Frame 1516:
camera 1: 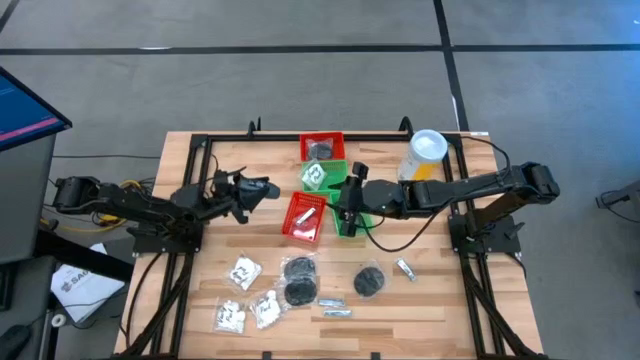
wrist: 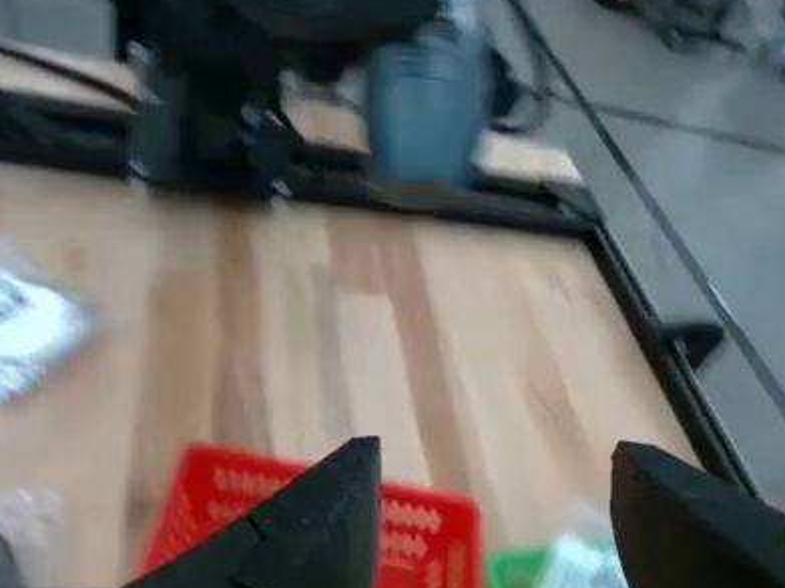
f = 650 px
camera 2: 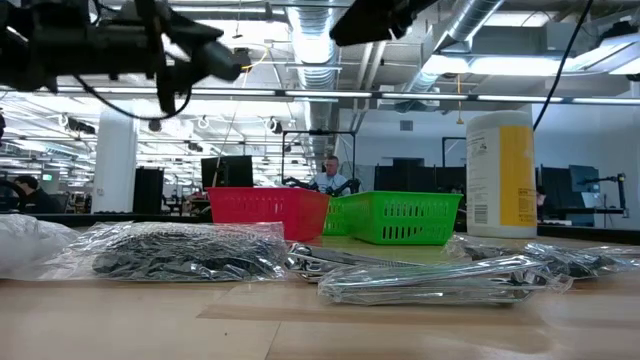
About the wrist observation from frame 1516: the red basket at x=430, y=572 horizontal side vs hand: left
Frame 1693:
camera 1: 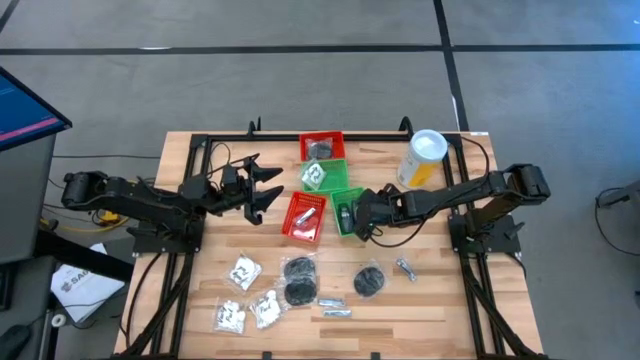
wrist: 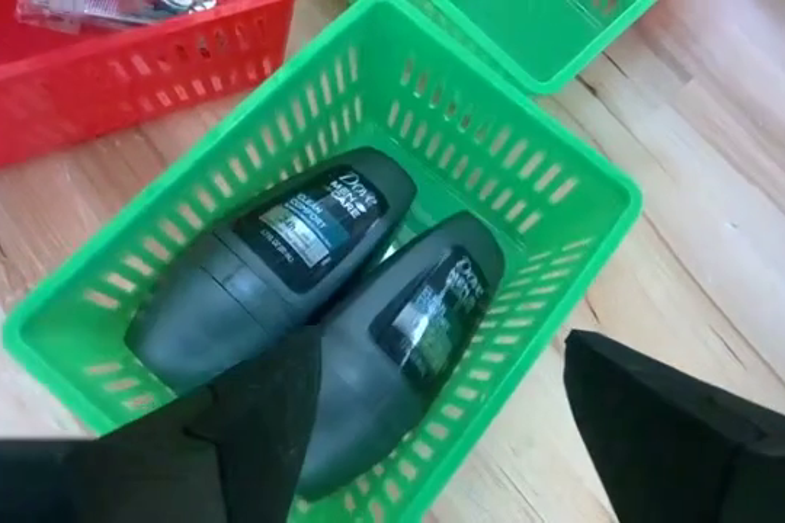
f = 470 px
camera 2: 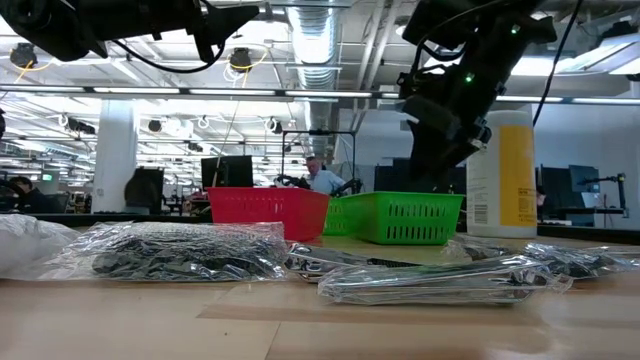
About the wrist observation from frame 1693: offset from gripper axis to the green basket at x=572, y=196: right by 4.8 cm, up by 2.1 cm
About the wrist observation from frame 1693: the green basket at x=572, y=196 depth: 16.1 cm
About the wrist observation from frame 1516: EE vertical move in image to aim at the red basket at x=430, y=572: down
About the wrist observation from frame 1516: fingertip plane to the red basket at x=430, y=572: 19.5 cm
